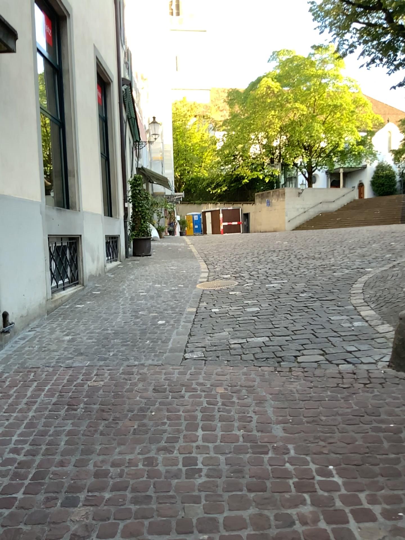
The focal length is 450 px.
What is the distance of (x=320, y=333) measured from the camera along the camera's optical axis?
14.5 feet

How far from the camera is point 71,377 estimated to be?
3.56 meters

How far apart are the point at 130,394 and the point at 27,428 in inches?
28.6

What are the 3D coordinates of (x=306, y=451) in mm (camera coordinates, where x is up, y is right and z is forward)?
(-1008, 561, 2404)

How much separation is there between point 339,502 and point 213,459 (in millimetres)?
665

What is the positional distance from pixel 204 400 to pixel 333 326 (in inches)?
78.9

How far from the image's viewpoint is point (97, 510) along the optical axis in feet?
6.61

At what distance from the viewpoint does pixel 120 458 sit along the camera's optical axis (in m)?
2.42

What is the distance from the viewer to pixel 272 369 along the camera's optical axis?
11.9 ft

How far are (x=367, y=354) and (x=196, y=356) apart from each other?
4.96 ft

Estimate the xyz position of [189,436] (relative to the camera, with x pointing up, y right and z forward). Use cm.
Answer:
(-101, -7, 261)

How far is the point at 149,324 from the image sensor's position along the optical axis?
16.1 ft

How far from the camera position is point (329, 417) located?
2764mm

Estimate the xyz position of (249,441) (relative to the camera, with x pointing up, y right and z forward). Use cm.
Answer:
(-100, 27, 253)

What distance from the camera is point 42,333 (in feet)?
15.2

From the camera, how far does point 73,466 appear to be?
93.0 inches

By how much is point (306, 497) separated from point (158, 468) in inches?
29.6
